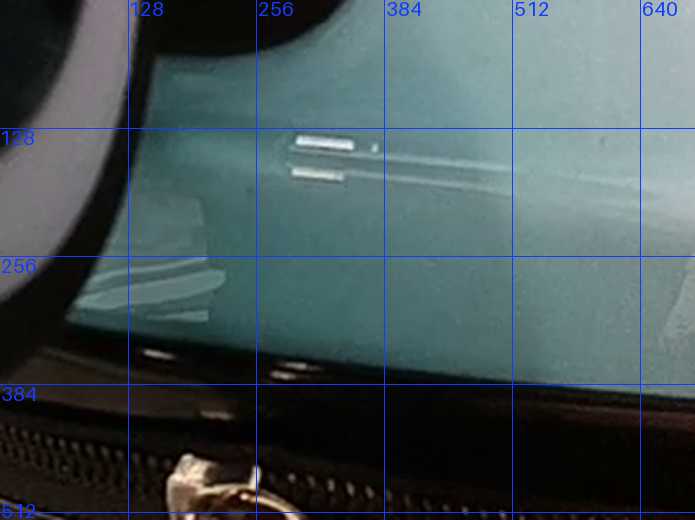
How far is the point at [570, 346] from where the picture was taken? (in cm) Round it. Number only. 8
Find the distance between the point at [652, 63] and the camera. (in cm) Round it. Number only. 7
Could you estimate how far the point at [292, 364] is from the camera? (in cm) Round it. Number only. 8
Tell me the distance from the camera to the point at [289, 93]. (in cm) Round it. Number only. 7
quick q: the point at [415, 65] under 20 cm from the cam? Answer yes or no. Yes.
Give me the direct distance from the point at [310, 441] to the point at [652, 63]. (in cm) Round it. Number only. 5
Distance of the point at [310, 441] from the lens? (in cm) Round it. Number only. 8
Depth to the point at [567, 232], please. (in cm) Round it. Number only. 7
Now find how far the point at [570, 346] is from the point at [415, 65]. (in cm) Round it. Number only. 3
